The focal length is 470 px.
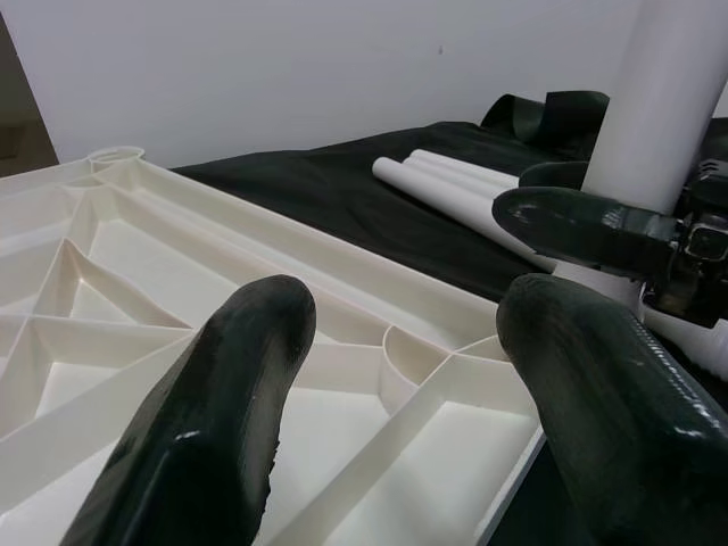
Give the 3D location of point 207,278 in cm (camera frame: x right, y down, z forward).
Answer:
(-10.0, 0.4, 28.6)

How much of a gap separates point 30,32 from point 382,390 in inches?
16.98

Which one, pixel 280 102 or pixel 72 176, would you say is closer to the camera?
pixel 72 176

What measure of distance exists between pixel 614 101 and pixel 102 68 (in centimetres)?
44.0

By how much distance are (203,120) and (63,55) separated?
129mm

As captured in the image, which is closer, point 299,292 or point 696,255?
point 299,292

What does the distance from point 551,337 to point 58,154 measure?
494 millimetres

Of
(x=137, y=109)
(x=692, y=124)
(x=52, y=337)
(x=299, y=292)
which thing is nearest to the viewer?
(x=299, y=292)

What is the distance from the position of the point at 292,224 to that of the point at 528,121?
408 mm

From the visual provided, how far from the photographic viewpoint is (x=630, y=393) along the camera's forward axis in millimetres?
61

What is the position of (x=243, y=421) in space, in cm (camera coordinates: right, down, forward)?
(-1.7, 2.0, 6.1)

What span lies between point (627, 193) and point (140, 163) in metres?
0.378

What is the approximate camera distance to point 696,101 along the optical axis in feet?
0.530

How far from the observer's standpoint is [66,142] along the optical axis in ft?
1.416

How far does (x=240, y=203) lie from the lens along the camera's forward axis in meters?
0.337

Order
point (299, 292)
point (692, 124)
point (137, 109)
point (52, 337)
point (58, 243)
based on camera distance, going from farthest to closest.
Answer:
point (137, 109) > point (58, 243) > point (52, 337) > point (692, 124) > point (299, 292)

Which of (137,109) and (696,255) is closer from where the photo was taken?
(696,255)

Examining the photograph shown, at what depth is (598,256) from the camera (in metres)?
0.175

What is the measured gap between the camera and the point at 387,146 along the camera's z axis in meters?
0.577

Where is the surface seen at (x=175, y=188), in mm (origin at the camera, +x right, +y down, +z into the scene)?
(-156, -67, 371)

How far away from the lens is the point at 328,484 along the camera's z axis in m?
0.171

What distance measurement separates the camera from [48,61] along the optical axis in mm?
404

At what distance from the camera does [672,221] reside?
0.169 metres
